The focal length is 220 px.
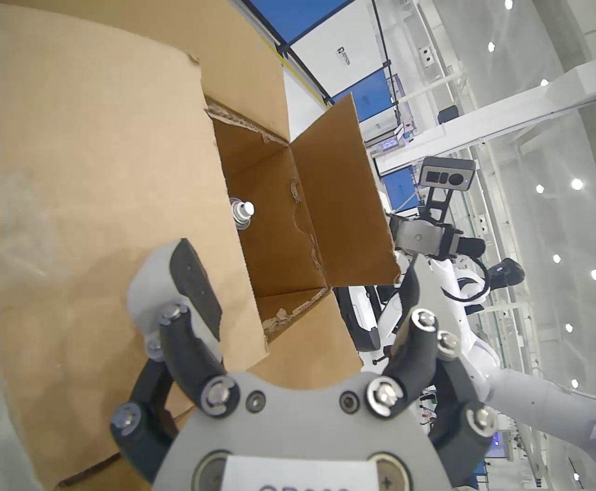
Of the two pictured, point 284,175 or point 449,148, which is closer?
point 284,175

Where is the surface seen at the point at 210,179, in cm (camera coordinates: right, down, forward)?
(-7.1, -5.1, 16.8)

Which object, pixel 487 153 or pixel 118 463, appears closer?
pixel 118 463

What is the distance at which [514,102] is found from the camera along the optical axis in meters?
4.660

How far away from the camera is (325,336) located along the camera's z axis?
0.265 meters

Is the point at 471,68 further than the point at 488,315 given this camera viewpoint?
No

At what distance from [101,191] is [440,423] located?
0.570ft

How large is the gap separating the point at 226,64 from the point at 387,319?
198.3 centimetres

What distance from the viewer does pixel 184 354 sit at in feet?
0.219

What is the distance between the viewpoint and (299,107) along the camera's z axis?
8.754 feet

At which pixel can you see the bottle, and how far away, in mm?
[242,213], 281 mm

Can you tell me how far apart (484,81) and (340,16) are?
556.7 centimetres

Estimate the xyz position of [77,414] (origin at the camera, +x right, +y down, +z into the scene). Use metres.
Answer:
(-0.097, 0.072, 0.085)

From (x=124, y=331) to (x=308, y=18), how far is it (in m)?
3.233

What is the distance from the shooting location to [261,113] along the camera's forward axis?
0.919 feet

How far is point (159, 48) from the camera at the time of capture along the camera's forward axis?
14.8 centimetres

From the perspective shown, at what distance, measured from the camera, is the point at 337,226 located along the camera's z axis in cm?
30.9

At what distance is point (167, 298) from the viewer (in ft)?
0.253
